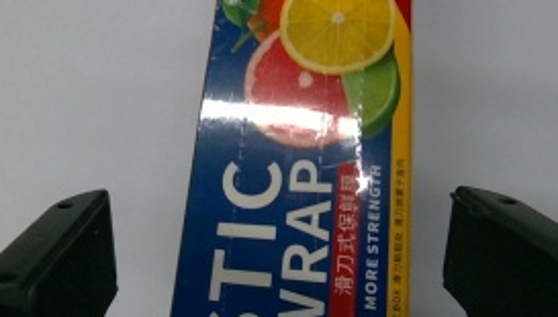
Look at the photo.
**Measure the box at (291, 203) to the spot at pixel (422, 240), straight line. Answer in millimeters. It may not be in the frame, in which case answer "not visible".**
75

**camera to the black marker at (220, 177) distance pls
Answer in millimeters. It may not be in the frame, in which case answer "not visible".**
not visible

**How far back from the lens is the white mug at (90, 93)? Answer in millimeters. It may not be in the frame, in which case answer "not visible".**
not visible

